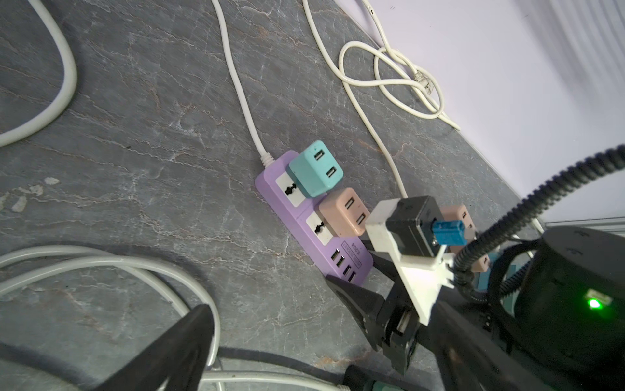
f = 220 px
Would you say the claw sits to the right of the beige plug located at (343, 210)?
Options: No | Yes
Answer:
No
State whether the gripper appears to the left or right of the purple power strip located at (356, 262) in the photo.
Options: left | right
Answer:
left
Does moving the gripper forward 0.3 meters result in the fingertips passing the beige plug located at (343, 210)?
Options: No | Yes
Answer:
Yes
Assuming the fingertips can cover 0.1 meters in a straight line, is the teal plug located at (315, 171) too far for them to reach?
Options: No | Yes
Answer:
Yes
Going by the picture alone, is the purple power strip located at (356, 262) up or down from the teal plug located at (315, 171)? One word.
Options: up | down
Answer:
down
